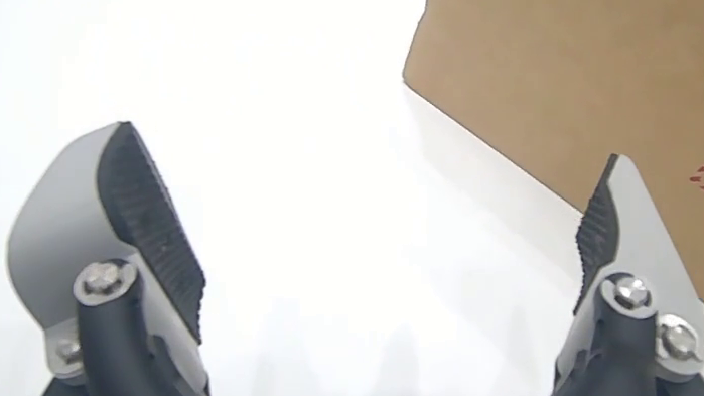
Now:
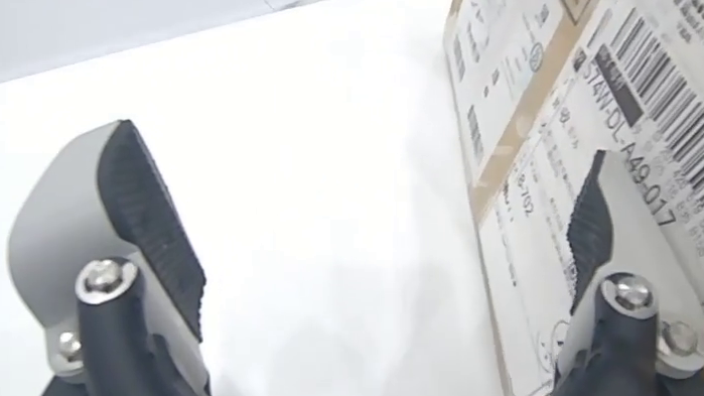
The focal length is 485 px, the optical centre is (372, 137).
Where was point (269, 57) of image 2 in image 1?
out of view
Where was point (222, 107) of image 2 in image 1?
[366, 9]
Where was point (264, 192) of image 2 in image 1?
[377, 45]
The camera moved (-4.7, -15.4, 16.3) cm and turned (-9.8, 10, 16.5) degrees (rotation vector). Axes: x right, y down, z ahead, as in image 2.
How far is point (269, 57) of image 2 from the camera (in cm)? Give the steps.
Same point in image 1: out of view, so can't triangulate
Depth ≈ 26.3 cm
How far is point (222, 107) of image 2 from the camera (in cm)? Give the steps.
Same point in image 1: (366, 9)
Lens distortion: small
Corrected for the turn = (366, 9) rotated by (9.8, -10, -16.5) degrees = (226, -68)
Parallax in y = -68 - 107 = -175 px
Pixels from centre = -68 - 137 = -205 px
Depth = (focal length × move down - pixels from centre × move ahead) / parallax = (485 × (-15.4) - (-205) × 16.3) / (-175) = (-7469 - (-3341.5)) / (-175) = -4127.5 / (-175) = 23.6 cm
